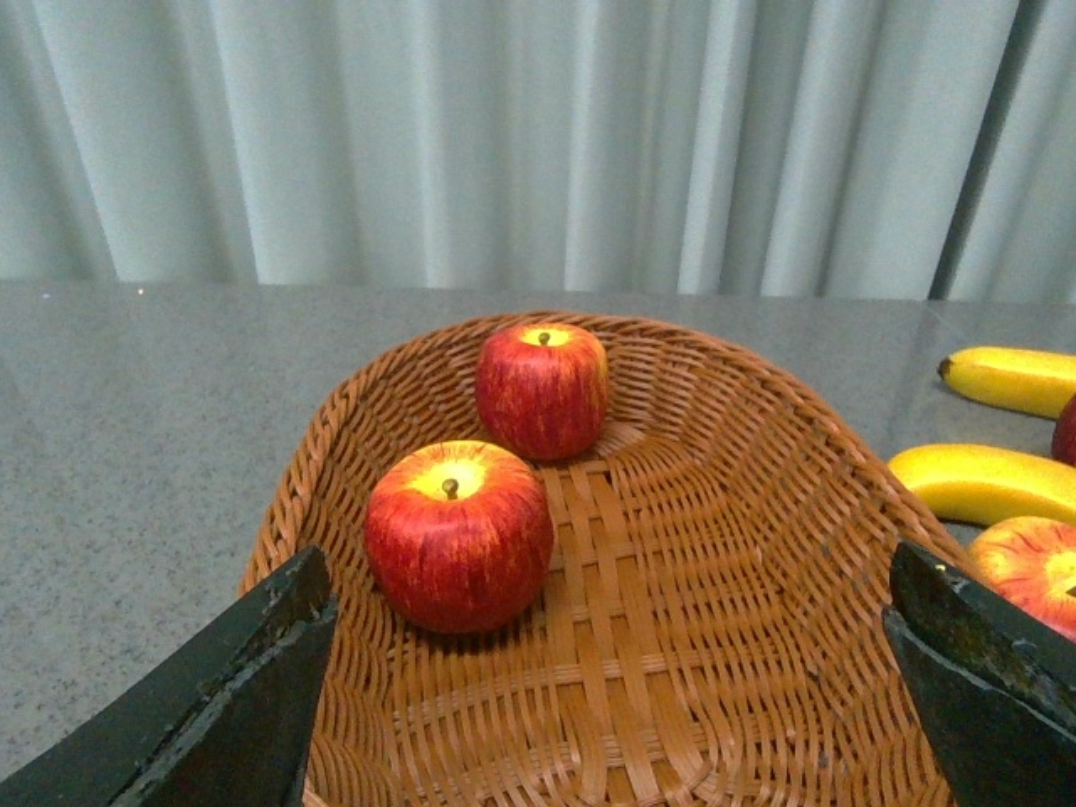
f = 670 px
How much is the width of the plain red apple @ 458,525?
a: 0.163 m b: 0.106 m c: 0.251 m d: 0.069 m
d
